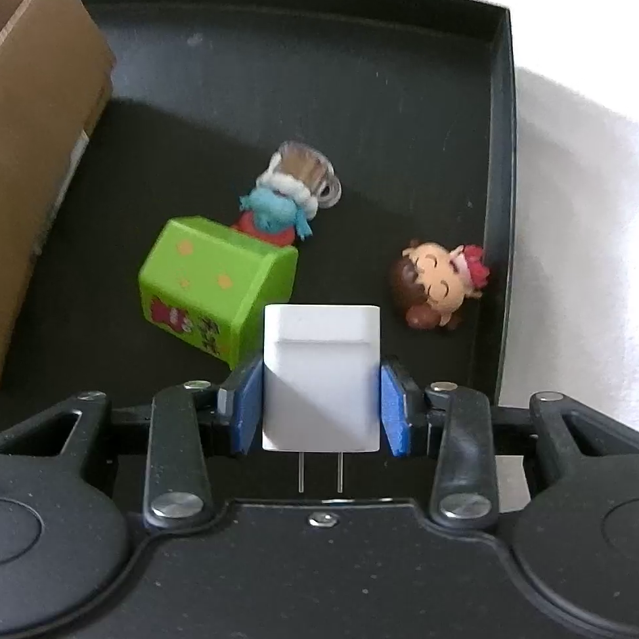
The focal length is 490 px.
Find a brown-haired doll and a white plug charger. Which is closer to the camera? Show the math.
Brown-haired doll: pixel (436, 284), depth ≈ 19.9 cm
White plug charger: pixel (320, 377), depth ≈ 12.6 cm
Compare the depths: 12.6 < 19.9
Answer: white plug charger
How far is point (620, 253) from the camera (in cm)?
22.4
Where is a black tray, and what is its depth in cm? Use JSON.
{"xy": [498, 180], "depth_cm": 23.1}
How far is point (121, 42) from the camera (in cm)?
28.8
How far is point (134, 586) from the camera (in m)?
0.041
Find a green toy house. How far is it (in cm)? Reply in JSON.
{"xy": [214, 292], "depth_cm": 17.9}
